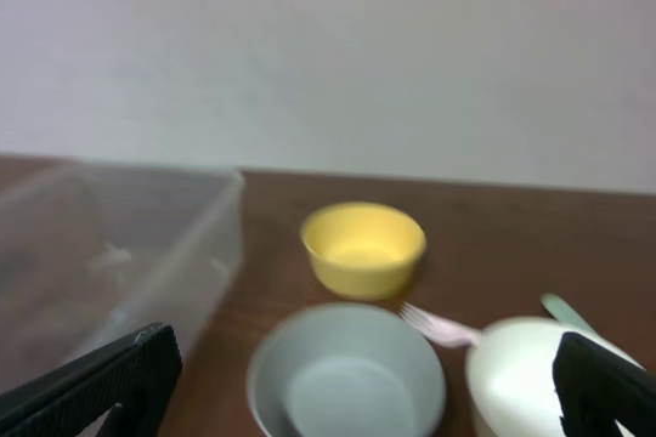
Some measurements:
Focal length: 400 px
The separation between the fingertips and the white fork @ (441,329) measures 26.0 centimetres.
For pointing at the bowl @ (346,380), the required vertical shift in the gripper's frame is down.
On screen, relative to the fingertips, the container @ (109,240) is higher.
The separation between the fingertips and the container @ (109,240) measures 42.1 centimetres.
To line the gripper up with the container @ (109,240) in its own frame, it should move 27.1 centimetres to the left and 12.6 centimetres down.
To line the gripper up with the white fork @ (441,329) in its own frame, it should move 6.8 centimetres to the right and 15.7 centimetres down.
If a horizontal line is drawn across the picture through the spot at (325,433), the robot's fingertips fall above it.
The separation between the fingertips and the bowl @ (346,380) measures 21.6 centimetres.
